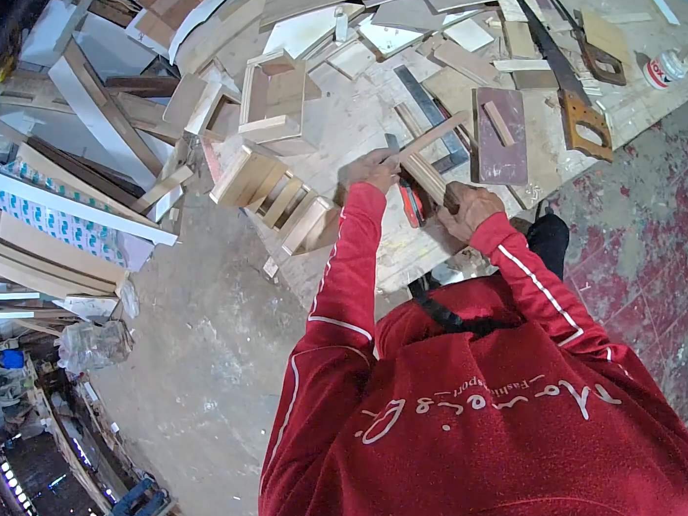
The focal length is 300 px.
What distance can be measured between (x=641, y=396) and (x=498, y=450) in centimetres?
16.6

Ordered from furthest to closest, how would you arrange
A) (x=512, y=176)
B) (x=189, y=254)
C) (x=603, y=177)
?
1. (x=189, y=254)
2. (x=603, y=177)
3. (x=512, y=176)

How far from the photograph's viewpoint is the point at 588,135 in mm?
439

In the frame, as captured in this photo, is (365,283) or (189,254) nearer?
(365,283)

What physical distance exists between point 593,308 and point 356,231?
118.2cm

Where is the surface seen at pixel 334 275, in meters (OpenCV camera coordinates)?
(-0.013, 0.024, 0.407)

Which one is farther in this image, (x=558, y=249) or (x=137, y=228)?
(x=137, y=228)

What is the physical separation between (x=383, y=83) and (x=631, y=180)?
1225 millimetres

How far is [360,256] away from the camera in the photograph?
0.42 m

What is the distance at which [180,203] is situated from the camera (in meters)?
1.66

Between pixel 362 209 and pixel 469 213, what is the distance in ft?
0.50

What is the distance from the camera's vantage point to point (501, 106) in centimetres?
45.6

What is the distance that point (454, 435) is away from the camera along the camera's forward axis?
17.7cm

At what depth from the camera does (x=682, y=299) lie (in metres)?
0.78

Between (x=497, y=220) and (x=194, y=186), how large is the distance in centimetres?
171.5

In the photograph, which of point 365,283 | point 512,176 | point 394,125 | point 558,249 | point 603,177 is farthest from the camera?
point 603,177

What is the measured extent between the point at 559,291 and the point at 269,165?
0.55m

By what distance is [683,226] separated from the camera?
0.76m

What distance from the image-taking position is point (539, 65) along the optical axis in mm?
437

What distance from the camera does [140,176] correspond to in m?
1.66

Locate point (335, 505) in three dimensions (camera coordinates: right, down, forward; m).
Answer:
(-0.015, 0.165, 0.154)

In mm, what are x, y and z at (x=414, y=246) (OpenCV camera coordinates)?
(134, -22, 568)

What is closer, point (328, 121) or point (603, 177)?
point (328, 121)
